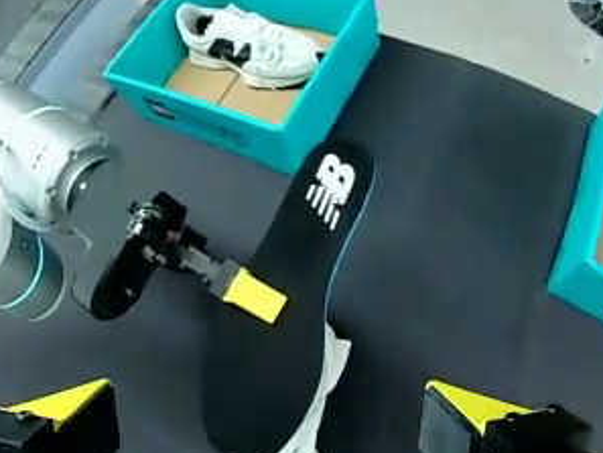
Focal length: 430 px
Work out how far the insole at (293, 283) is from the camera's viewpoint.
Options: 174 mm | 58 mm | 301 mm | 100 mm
301 mm
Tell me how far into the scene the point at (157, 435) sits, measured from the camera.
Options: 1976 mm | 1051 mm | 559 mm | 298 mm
559 mm
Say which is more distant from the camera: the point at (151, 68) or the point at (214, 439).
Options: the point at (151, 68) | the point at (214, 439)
the point at (151, 68)
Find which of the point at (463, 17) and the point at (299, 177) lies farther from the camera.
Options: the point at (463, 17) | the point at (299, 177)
the point at (463, 17)
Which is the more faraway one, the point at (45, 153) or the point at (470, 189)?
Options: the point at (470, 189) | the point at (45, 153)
the point at (470, 189)
